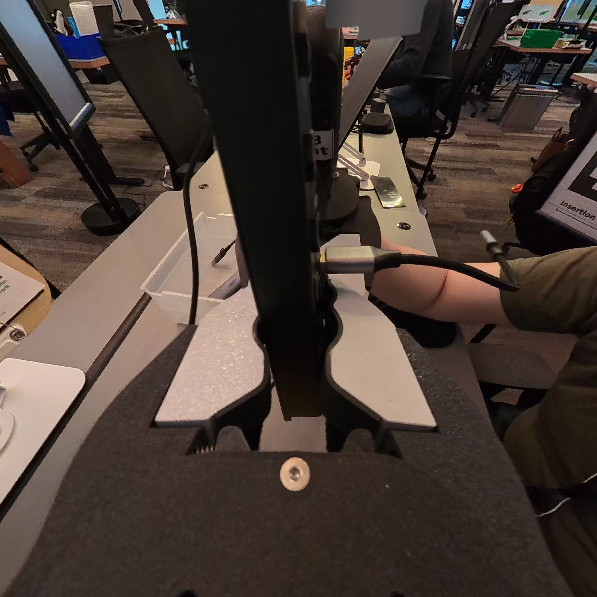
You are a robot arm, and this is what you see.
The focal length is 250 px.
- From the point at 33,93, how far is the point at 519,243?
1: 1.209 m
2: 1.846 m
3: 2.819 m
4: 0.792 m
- 3
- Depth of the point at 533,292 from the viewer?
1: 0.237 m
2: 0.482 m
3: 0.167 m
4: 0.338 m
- 4
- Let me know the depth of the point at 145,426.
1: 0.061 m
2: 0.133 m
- 1
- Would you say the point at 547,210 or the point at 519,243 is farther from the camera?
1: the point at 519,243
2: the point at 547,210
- 1
